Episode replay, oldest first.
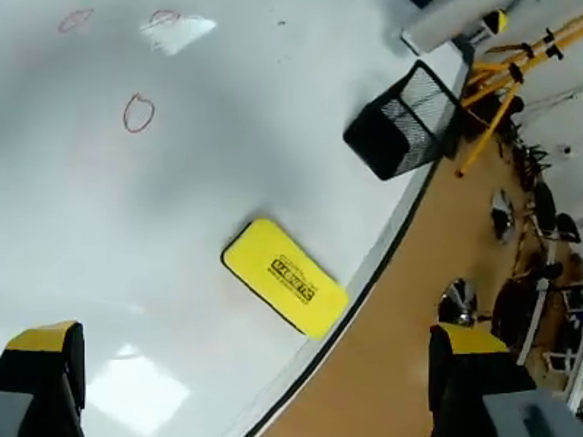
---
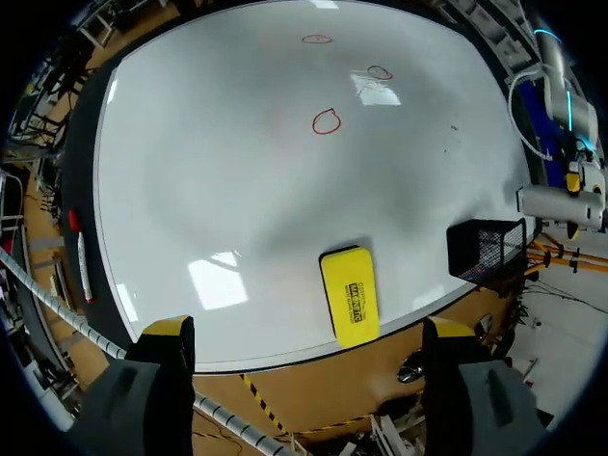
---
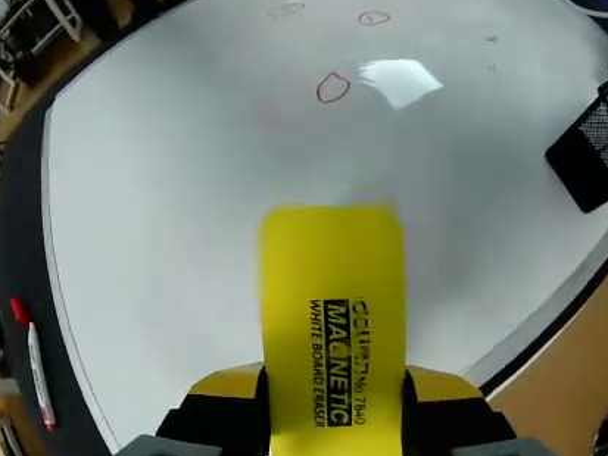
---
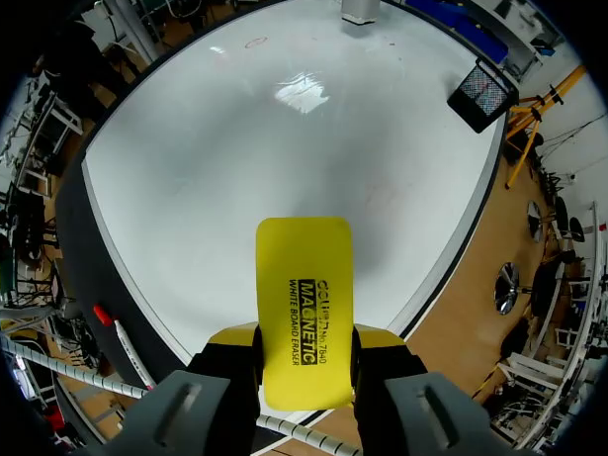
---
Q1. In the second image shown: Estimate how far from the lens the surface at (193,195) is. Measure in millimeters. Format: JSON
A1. {"result_mm": 200}

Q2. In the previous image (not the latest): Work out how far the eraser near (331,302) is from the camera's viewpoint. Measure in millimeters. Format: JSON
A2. {"result_mm": 93}

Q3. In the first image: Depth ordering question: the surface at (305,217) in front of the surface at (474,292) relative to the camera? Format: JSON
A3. {"result": true}

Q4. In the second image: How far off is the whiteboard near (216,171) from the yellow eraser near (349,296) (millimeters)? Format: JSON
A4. {"result_mm": 191}

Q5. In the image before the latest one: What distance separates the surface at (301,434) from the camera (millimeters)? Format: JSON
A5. {"result_mm": 85}

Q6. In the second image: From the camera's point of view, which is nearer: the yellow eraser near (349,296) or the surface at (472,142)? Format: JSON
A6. {"result": "yellow eraser near (349,296)"}

